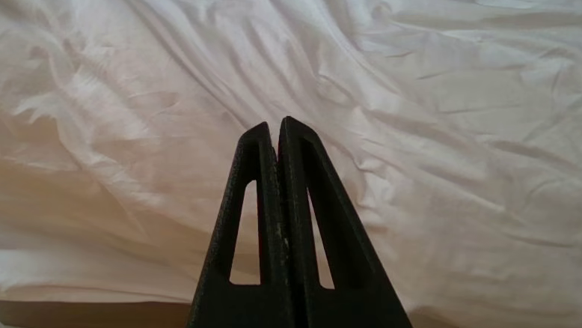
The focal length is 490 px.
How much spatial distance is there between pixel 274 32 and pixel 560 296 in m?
0.31

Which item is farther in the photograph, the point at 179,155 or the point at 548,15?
the point at 548,15

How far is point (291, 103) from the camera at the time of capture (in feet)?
1.33

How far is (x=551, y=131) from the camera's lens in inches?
16.34

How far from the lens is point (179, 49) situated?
40.2 centimetres

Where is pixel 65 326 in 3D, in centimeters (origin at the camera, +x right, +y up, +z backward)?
(-37.4, -26.9, -77.6)

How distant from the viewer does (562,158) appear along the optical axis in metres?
0.41

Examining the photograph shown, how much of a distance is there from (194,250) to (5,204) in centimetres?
18.7

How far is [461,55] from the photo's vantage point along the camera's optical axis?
44.0 cm

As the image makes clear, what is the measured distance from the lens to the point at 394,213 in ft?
1.29

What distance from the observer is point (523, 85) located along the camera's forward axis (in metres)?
0.43

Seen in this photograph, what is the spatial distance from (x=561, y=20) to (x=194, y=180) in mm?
355

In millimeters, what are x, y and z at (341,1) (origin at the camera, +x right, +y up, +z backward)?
(46, 156, -481)

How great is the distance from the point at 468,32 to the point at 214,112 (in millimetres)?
244

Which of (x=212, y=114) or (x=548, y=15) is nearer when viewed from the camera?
(x=212, y=114)

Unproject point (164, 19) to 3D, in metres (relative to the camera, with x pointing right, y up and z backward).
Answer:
(-0.116, 0.131, -0.435)

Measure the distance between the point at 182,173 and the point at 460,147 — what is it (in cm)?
21.8

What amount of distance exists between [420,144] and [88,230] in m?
0.31

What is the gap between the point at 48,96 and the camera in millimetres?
395

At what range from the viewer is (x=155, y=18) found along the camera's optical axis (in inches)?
16.88
